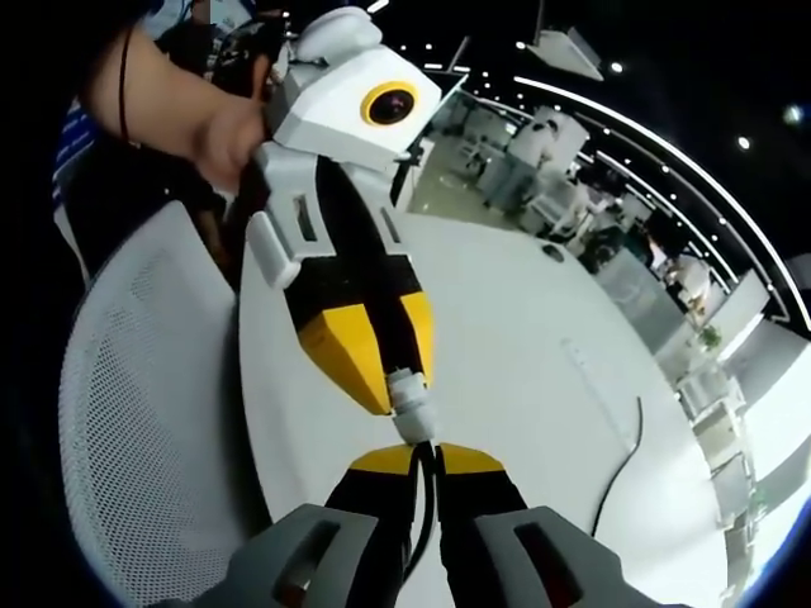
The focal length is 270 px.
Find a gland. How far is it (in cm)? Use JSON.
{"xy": [408, 398], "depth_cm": 10.8}
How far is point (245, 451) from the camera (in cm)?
20.9
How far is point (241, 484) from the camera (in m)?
0.183
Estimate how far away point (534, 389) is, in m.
0.401
